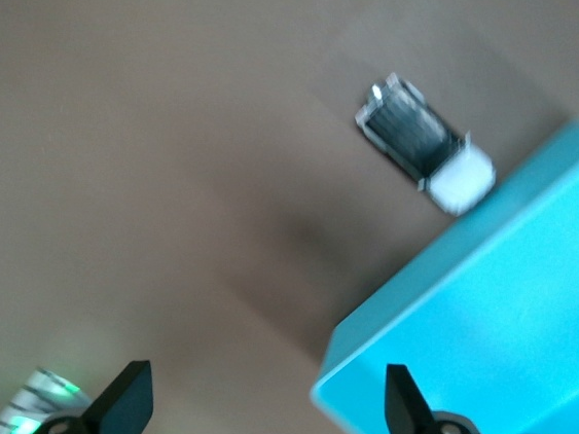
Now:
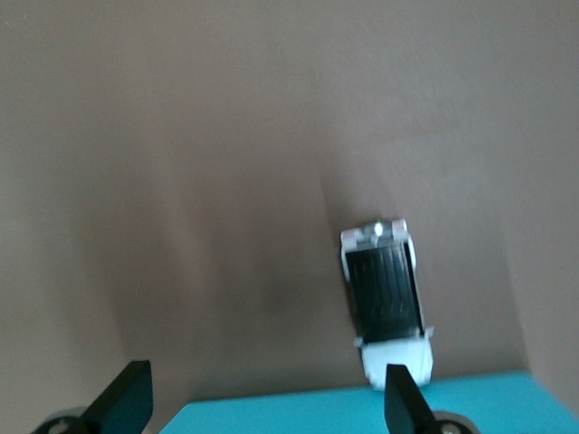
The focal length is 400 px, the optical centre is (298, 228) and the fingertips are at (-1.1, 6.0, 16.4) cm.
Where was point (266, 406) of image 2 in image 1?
[389, 283]
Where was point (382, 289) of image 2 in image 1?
[408, 130]
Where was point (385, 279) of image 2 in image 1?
[404, 119]
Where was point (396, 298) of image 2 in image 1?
[423, 129]
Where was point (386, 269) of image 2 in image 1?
[401, 114]
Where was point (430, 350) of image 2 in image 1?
[480, 151]
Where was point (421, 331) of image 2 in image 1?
[459, 141]
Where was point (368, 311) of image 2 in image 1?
[409, 153]
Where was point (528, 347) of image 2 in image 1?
[560, 96]
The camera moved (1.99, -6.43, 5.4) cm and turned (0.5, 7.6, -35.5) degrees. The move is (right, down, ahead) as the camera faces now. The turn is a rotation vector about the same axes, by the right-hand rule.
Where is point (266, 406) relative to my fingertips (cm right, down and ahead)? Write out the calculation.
In image 1: (389, 283)
Lens distortion: small
Corrected for the turn = (389, 283) rotated by (-0.5, -7.6, 35.5) degrees = (289, 312)
Shift in y = 312 − 406 = -94 px
Pixels from centre = 312 − 228 = 84 px
Depth = (focal length × move down − pixels from centre × move ahead) / shift = (400 × (-6.43) − 84 × 5.4) / (-94) = (-2572 − 453.6) / (-94) = -3025.6 / (-94) = 32.2 cm
Right of the camera = (x − centre x) × depth / focal length = (266 − 298) × 32.2 / 400 = -2.6 cm
Down from the camera = (y − centre y) × depth / focal length = (406 − 228) × 32.2 / 400 = 14.3 cm
Offset = (right, down, depth) − fingertips = (-2.6, 14.3, 32.2) − (-1.1, 6.0, 16.4) = (-1.5, 8.3, 15.8) cm
Between the fingers? no
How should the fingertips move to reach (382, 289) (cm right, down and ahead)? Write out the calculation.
In image 1: (408, 130)
Lens distortion: small
Corrected for the turn = (408, 130) rotated by (-0.5, -7.6, 35.5) degrees = (389, 200)
Shift in y = 200 − 289 = -89 px
Pixels from centre = 200 − 228 = -28 px
Depth = (focal length × move down − pixels from centre × move ahead) / shift = (400 × (-6.43) − (-28) × 5.4) / (-89) = (-2572 − (-151.2)) / (-89) = -2420.8 / (-89) = 27.2 cm
Right of the camera = (x − centre x) × depth / focal length = (382 − 298) × 27.2 / 400 = 5.7 cm
Down from the camera = (y − centre y) × depth / focal length = (289 − 228) × 27.2 / 400 = 4.1 cm
Offset = (right, down, depth) − fingertips = (5.7, 4.1, 27.2) − (-1.1, 6.0, 16.4) = (6.8, -1.9, 10.8) cm
Between the fingers? no
